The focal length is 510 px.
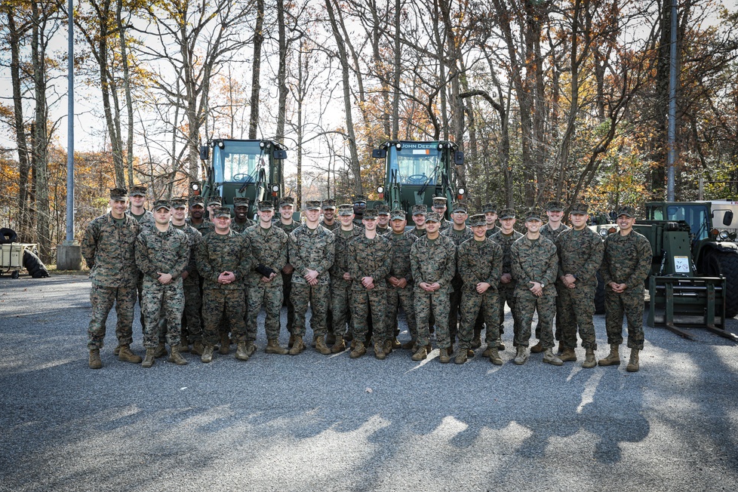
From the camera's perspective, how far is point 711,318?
7.77 m

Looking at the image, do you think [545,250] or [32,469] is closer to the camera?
[32,469]

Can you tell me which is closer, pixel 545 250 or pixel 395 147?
pixel 545 250

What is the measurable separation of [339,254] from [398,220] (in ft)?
2.84

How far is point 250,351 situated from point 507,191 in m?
10.6

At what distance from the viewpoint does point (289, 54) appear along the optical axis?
2373 centimetres

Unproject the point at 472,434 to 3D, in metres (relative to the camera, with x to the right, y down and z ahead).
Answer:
(0.80, 1.45, 3.96)

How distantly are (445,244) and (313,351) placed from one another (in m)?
2.15

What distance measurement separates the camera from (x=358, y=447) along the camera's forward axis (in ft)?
12.1

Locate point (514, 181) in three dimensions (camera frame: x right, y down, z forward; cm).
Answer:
(562, -249, 1984)

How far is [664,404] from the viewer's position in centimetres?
464

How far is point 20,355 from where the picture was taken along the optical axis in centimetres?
611

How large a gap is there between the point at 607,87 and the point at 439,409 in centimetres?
1747

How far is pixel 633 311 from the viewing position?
5.84 metres

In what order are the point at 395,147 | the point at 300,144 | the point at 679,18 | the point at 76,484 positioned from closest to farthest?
the point at 76,484 → the point at 395,147 → the point at 679,18 → the point at 300,144

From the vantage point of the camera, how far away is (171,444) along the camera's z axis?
372cm

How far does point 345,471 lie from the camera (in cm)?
336

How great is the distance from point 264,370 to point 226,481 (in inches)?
97.8

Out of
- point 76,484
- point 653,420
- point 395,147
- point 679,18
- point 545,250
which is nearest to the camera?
point 76,484

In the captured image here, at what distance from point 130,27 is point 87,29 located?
268cm

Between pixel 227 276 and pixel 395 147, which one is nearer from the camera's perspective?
pixel 227 276

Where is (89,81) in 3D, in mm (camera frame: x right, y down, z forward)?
(-10200, -6013, 18747)

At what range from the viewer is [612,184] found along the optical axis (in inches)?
716
